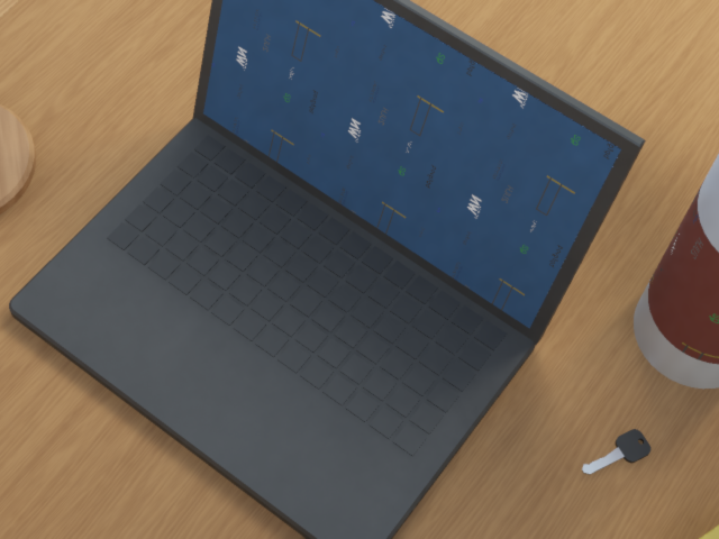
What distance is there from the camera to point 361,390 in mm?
837

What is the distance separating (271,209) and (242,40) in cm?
12.1

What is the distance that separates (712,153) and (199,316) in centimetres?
40.5

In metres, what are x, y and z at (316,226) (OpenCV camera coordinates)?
(-0.031, -0.031, 0.894)

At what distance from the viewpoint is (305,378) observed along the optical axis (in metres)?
0.837

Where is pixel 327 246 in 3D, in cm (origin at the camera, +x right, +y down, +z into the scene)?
(-2.2, -1.6, 88.6)

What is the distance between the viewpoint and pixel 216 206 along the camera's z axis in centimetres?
89.7

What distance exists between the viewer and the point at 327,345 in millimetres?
850

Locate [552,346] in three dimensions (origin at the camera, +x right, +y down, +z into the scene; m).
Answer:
(0.132, 0.053, 0.873)

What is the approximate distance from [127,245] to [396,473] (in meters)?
0.246

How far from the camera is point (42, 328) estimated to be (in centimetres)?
84.5

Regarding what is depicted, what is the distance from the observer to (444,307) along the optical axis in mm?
868

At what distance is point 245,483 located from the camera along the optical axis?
0.801m

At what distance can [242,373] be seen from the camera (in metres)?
0.838

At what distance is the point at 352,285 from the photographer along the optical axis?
0.874 m
